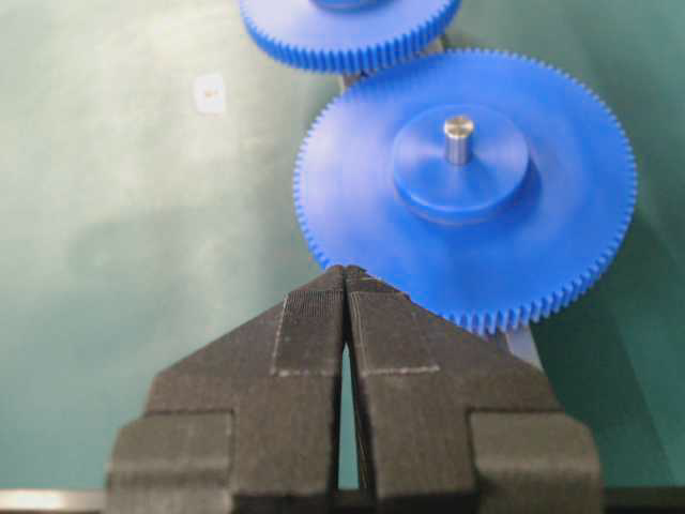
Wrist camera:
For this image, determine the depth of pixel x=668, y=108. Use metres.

0.372 m

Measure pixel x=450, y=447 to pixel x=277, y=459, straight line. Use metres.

0.020 m

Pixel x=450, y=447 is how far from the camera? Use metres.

0.078 m

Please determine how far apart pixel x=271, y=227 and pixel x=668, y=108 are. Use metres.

0.222 m

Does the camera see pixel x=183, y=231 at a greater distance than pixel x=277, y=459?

Yes

